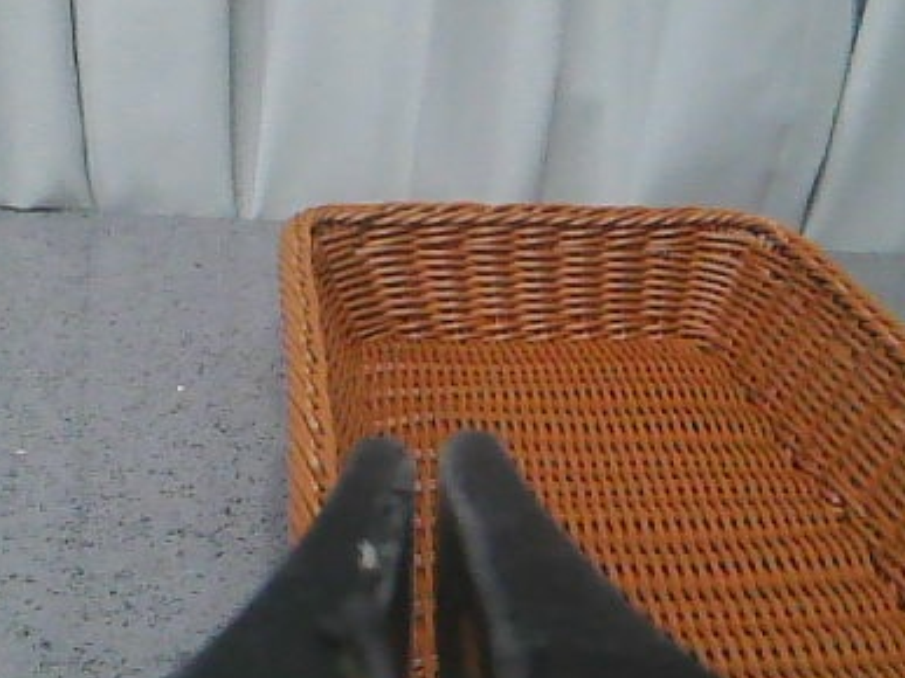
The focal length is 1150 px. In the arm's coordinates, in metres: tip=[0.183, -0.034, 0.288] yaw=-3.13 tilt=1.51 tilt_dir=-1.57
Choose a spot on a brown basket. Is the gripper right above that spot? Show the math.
Brown basket: pixel (735, 431)
Where the gripper would land: below the picture
Offset right in the picture ~ 0.156 m
Offset up in the picture ~ 0.309 m
Picture right, in the arm's axes = (cos(yaw), sin(yaw)) = (cos(-3.13), sin(-3.13)) = (-1.000, -0.012)
Picture up, in the arm's axes = (-sin(yaw), cos(yaw)) = (0.012, -1.000)
Move = offset right * picture right + offset up * picture up = 0.156 * (-1.000, -0.012) + 0.309 * (0.012, -1.000) = (-0.152, -0.311) m
New position = tip + move = (0.183, -0.034) + (-0.152, -0.311) = (0.031, -0.345) m
Distance to move = sqrt((-0.152)**2 + (-0.311)**2) = 0.346 m
Lined up (within 0.02 m)? 0.346 >= 0.02, so no
